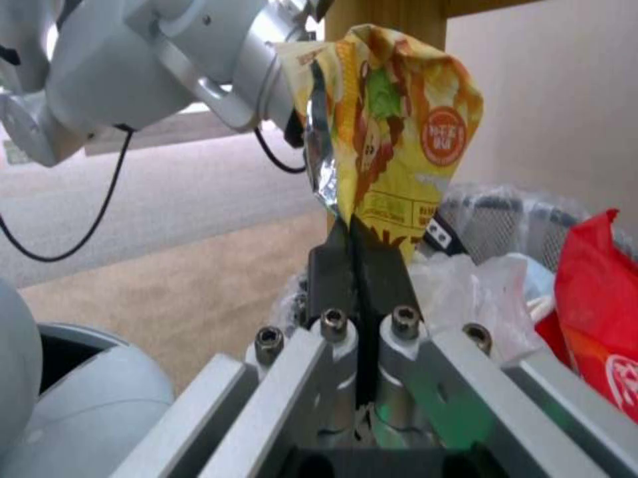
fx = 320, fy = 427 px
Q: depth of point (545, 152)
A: 90.0 cm.
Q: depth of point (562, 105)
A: 84.6 cm.
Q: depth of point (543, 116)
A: 89.2 cm.
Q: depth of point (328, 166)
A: 14.0 cm.
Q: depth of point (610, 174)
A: 78.0 cm.
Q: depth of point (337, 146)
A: 13.6 cm.
